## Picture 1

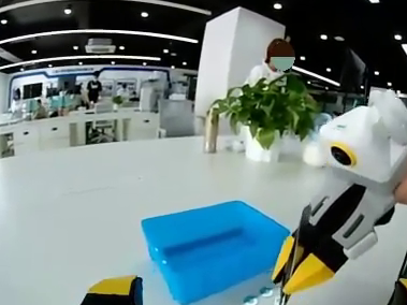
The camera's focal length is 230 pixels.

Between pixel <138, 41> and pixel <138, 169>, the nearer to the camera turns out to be pixel <138, 169>.
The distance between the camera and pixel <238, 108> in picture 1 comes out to 77.9 centimeters.
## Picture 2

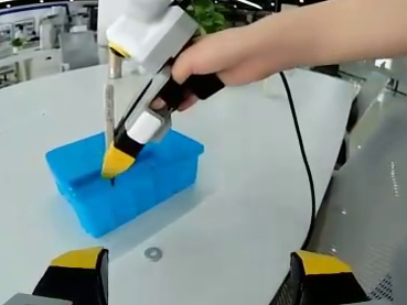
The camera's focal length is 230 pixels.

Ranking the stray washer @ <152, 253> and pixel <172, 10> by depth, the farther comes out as the stray washer @ <152, 253>.
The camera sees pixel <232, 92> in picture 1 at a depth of 86.5 centimeters.
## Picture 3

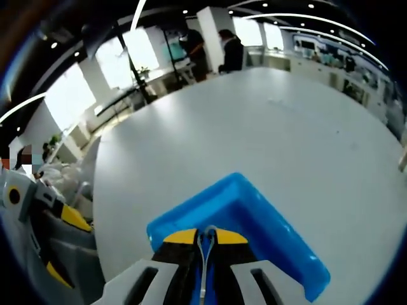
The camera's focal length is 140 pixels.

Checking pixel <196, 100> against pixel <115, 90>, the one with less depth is pixel <196, 100>.
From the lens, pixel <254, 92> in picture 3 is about 41.7 centimeters away.
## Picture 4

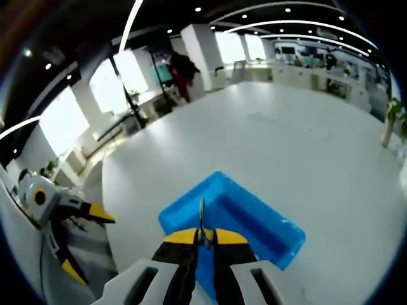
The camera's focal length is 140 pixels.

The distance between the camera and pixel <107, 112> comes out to 269.0 centimeters.
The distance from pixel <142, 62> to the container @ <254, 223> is 401.5 centimeters.
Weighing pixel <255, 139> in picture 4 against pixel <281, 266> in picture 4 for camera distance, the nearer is pixel <281, 266> in picture 4.
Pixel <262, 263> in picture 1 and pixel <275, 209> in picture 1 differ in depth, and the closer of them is pixel <262, 263> in picture 1.
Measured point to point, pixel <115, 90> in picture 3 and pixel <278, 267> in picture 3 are 391.3 centimeters apart.
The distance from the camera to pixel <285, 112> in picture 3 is 30.6 centimeters.
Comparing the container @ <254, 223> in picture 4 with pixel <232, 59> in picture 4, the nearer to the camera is the container @ <254, 223> in picture 4.
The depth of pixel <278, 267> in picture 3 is 10.6 centimeters.
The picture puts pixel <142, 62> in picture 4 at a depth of 255.2 centimeters.
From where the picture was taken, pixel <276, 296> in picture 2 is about 17.1 centimeters away.
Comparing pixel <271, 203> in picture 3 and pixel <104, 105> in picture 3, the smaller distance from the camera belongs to pixel <271, 203> in picture 3.
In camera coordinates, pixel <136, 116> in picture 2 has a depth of 20.4 centimeters.
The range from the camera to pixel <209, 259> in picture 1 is 28.7 centimeters.
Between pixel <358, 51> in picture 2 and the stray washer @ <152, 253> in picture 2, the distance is 26.5 centimeters.
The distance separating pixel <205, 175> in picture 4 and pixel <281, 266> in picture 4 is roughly 23.3 centimeters.
